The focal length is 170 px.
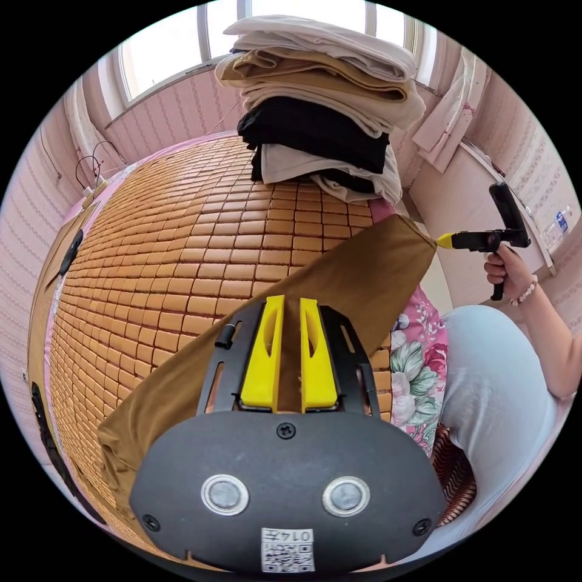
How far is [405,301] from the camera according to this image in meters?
0.19

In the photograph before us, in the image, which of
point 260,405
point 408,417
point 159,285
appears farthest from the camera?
point 159,285

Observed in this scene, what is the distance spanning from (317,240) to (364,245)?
6.6cm

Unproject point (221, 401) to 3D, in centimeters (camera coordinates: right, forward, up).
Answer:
(-2.9, 5.7, -4.2)

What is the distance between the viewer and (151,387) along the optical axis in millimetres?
149

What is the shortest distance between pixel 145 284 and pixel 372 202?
0.40 meters

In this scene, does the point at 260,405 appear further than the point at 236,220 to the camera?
No

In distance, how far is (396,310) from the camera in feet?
0.61

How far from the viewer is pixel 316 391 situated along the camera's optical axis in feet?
0.21

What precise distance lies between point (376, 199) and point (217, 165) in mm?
372

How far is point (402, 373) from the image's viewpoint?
0.17m

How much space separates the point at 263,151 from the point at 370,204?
210 mm

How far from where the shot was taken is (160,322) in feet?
0.61

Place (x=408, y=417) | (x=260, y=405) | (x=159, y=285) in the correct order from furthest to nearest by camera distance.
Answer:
(x=159, y=285) → (x=408, y=417) → (x=260, y=405)

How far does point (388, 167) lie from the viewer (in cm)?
21.0

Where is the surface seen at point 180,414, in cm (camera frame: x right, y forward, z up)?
(-13.0, 14.1, -13.6)

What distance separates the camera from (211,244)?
0.23 metres

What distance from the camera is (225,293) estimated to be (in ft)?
0.65

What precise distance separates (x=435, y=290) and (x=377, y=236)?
0.94 meters

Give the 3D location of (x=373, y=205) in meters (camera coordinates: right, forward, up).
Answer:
(0.139, 0.252, 0.158)

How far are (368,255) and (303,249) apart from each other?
8.8cm

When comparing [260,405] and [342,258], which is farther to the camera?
[342,258]
